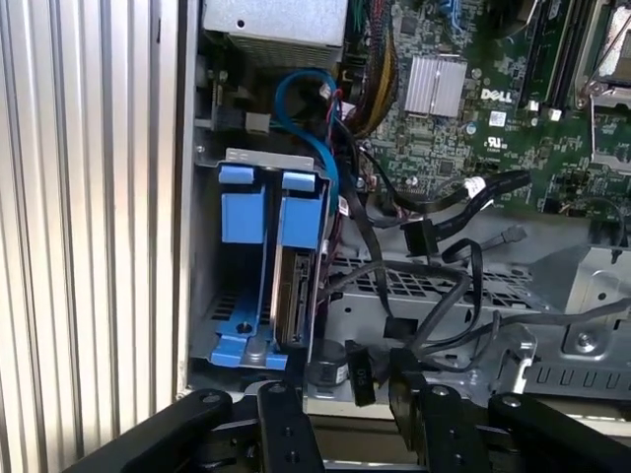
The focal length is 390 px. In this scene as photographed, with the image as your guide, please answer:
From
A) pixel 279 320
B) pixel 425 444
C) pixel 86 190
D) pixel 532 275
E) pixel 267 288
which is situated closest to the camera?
pixel 425 444

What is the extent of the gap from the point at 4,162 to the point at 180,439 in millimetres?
373

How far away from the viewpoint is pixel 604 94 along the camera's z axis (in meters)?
0.312

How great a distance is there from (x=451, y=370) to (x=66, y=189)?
360 mm

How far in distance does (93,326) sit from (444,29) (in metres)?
0.420

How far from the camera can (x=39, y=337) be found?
0.390 meters

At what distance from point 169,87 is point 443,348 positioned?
0.307 meters

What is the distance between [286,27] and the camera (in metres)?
0.170

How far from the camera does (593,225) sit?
0.362 metres

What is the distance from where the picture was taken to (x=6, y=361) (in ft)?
1.300

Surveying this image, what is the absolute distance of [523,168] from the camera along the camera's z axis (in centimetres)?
33.5

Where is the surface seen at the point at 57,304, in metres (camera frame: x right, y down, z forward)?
(-0.256, 0.062, 0.381)

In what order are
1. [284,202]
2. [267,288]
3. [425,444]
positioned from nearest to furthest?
[425,444] < [284,202] < [267,288]

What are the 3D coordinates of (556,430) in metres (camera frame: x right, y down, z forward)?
(0.058, 0.045, 0.092)

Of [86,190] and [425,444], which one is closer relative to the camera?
[425,444]

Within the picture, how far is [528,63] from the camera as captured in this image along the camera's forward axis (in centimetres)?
30.9

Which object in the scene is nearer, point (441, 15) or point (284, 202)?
point (284, 202)

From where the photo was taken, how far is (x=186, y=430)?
9.2 centimetres

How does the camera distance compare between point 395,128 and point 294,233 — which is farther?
point 395,128

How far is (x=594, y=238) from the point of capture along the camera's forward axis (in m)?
0.368

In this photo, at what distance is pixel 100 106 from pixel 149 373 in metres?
0.266

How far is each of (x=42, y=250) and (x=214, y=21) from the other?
311 millimetres

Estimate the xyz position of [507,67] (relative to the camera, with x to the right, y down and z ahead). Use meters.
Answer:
(0.154, -0.140, 0.311)
